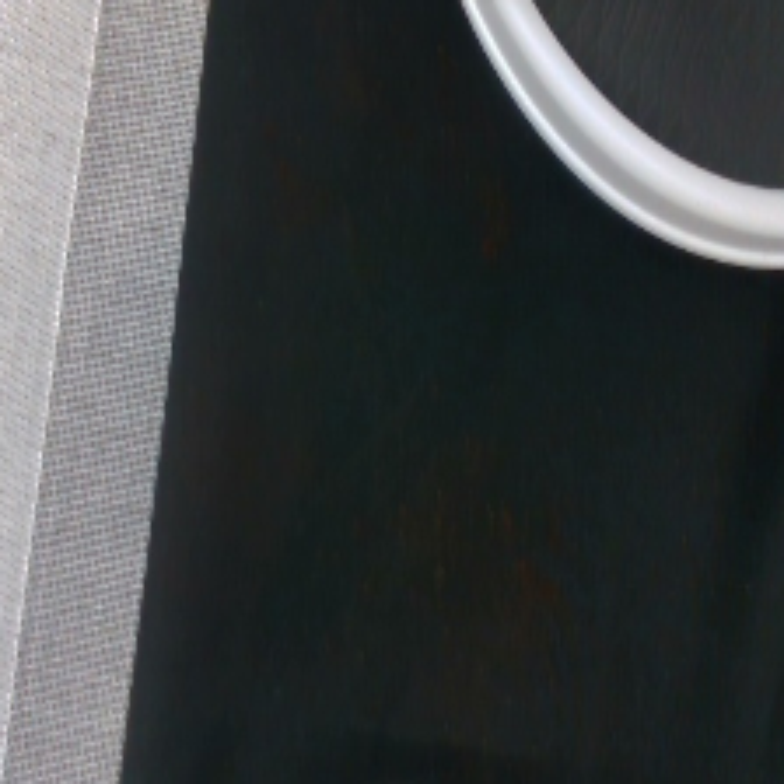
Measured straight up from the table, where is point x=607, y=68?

1.7 cm

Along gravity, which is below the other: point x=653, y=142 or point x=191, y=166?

Point x=191, y=166

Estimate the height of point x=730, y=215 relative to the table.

2.0 cm

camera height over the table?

33.9 cm

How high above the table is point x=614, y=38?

1.7 cm

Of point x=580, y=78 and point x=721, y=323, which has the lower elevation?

Point x=721, y=323

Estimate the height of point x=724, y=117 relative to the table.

1.6 cm

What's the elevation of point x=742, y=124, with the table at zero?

1.6 cm

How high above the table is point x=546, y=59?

2.4 cm

